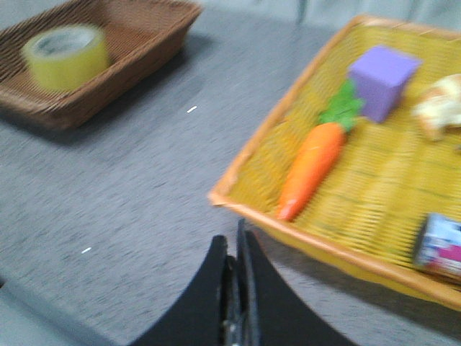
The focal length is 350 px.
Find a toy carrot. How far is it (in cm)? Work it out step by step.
Position in the image: (319, 153)
Opposite edges: (303, 143), (335, 162)
Apparent span = √((335 − 303)² + (162 − 143)²) = 37 px
Actual span ≈ 3.9 cm
Depth = focal length × actual span / apparent span = 350 × 3.9 / 37 = 36.9 cm
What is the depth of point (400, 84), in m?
0.416
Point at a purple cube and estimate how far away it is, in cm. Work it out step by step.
Position in the image: (382, 72)
Opposite edges: (352, 65), (400, 92)
Apparent span = √((400 − 352)² + (92 − 65)²) = 55 px
Actual span ≈ 6.5 cm
Depth = focal length × actual span / apparent span = 350 × 6.5 / 55 = 41.4 cm
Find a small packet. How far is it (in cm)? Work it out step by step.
Position in the image: (437, 246)
Opposite edges: (437, 213), (437, 273)
Apparent span = 273 − 213 = 60 px
Actual span ≈ 4.7 cm
Depth = focal length × actual span / apparent span = 350 × 4.7 / 60 = 27.4 cm
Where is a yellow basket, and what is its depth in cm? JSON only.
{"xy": [392, 176], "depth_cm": 39.2}
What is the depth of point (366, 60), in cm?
43.6
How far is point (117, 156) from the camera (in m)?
0.439
